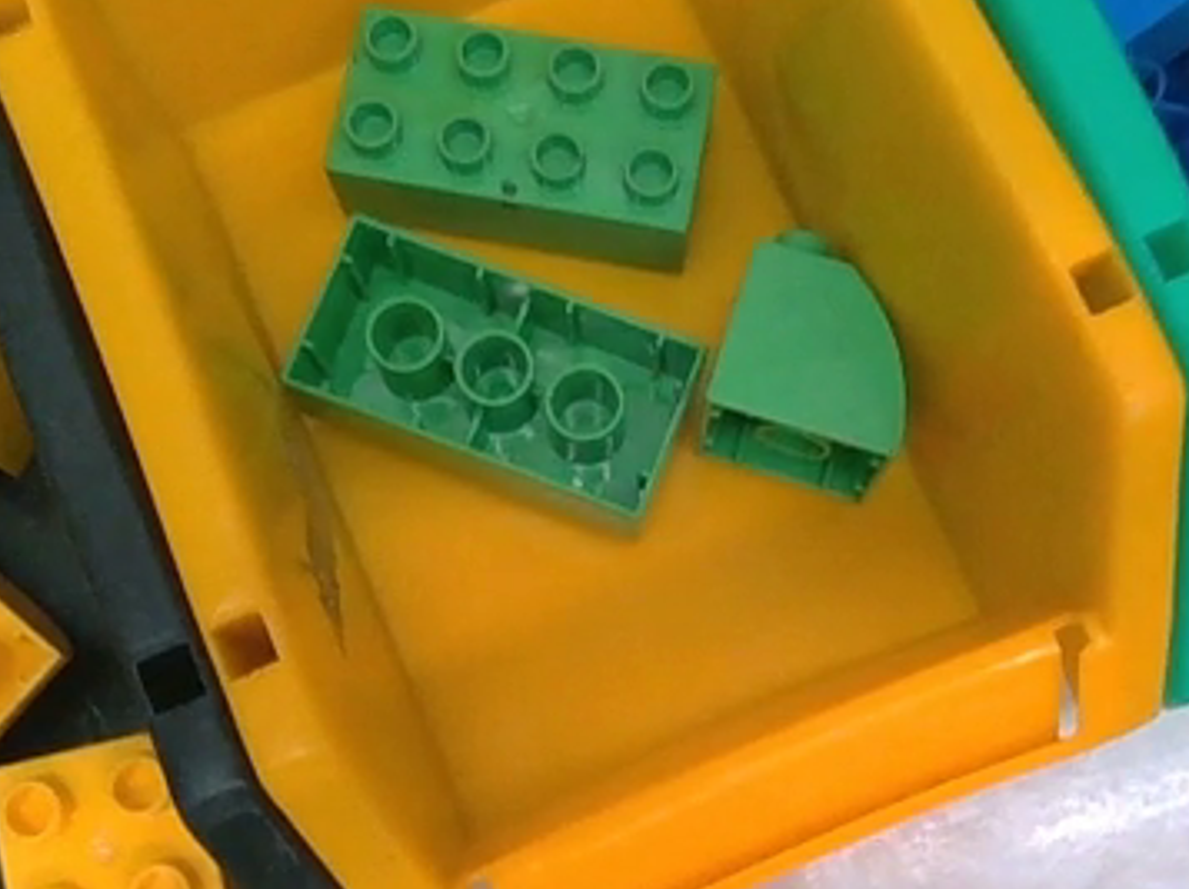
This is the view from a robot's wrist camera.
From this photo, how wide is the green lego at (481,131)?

3.5 cm

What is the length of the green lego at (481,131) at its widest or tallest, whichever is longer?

6.2 cm

